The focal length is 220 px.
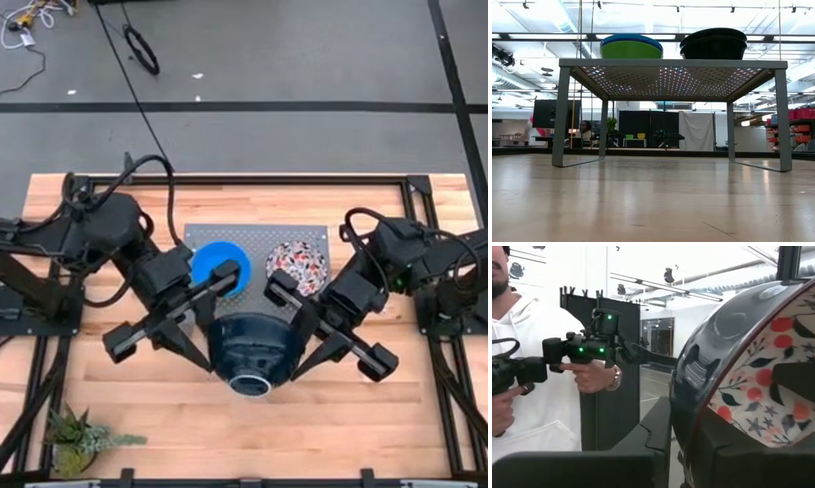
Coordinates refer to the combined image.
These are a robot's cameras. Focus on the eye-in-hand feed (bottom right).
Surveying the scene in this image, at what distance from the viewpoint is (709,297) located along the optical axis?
4359 mm

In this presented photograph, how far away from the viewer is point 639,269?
386.9 centimetres

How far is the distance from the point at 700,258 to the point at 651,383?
2.582 metres

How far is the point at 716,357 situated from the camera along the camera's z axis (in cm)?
8.1

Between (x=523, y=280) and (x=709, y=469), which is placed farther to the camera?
(x=523, y=280)

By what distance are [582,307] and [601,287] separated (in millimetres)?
811

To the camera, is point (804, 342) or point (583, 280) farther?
point (583, 280)

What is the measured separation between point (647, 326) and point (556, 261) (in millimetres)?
2362

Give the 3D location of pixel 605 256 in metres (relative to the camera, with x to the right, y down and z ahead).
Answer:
(-0.639, -1.465, 2.913)

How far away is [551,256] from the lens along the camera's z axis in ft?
9.753

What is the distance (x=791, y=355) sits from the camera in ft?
0.488

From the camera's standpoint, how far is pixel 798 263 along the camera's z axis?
0.433 meters

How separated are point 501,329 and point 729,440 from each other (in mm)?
724

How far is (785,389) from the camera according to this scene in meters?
0.160

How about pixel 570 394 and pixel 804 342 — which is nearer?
pixel 804 342

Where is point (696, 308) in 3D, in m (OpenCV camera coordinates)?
(0.902, -1.241, 4.585)

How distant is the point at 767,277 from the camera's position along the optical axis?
3.725 meters

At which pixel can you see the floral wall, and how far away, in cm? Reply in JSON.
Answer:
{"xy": [799, 411], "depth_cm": 16.0}
